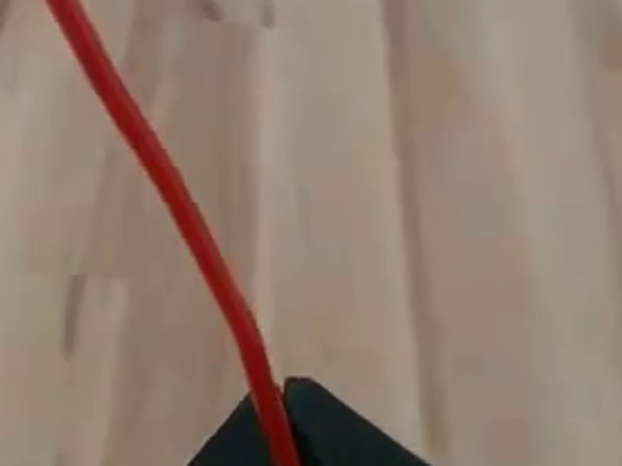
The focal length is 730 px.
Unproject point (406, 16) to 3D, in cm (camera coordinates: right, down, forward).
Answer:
(3.8, -8.9, 31.9)

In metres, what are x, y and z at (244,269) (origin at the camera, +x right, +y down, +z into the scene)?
(-0.022, 0.012, 0.232)

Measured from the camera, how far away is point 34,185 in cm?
23.6

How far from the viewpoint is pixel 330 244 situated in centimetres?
24.3

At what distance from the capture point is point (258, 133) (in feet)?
0.874

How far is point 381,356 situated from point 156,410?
2.73 inches

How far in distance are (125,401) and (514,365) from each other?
0.118m

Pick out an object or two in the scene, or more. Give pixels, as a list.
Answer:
- red wire (172, 192)

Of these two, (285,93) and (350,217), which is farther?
(285,93)

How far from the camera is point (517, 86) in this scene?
30.5 centimetres

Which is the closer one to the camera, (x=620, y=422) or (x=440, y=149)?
(x=620, y=422)

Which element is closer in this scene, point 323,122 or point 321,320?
point 321,320

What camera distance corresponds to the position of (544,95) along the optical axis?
30.4cm

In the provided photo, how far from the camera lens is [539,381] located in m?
0.227

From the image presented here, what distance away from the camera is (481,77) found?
304 mm

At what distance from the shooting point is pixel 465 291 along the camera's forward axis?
0.242m

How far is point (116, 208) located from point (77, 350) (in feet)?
0.174

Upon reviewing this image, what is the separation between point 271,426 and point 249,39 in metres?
0.233
